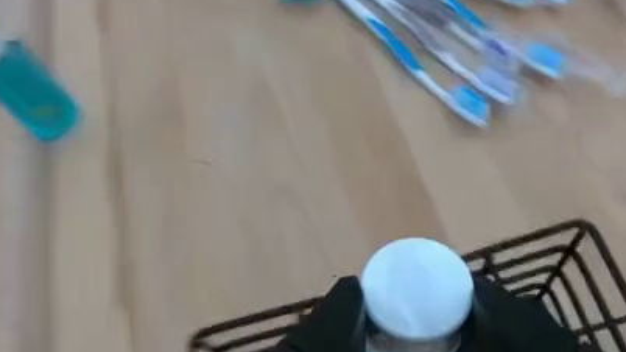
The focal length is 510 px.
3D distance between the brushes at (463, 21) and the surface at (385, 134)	0.11 m
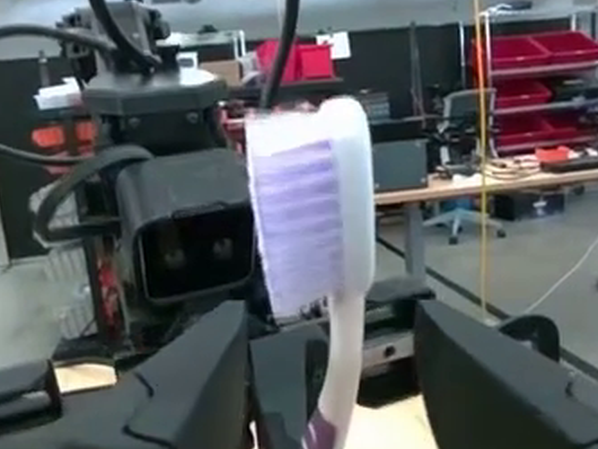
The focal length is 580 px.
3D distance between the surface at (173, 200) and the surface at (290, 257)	0.10 m
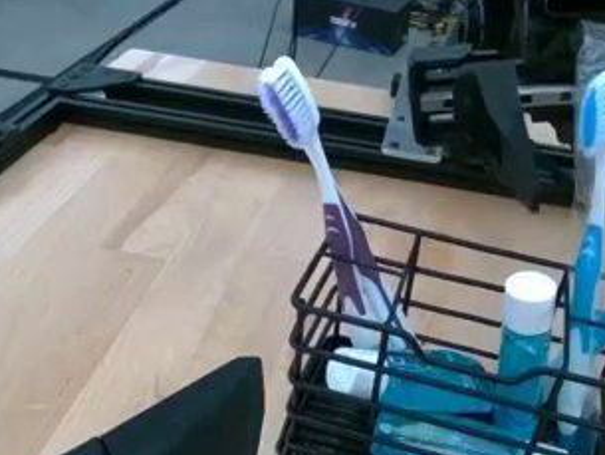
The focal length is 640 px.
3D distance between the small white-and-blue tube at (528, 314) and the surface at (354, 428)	0.10 m
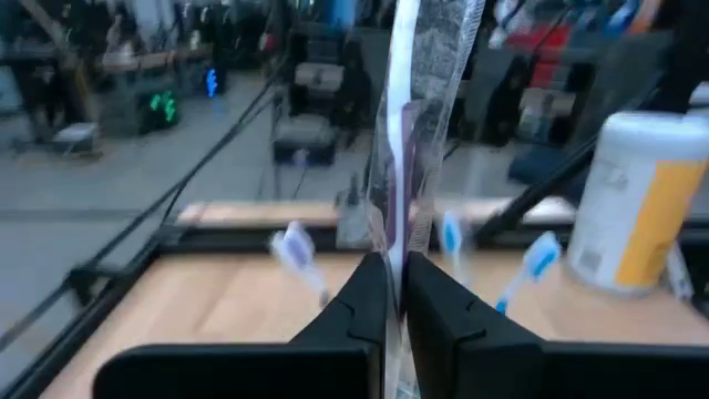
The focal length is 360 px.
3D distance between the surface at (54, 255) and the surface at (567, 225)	2.58 m
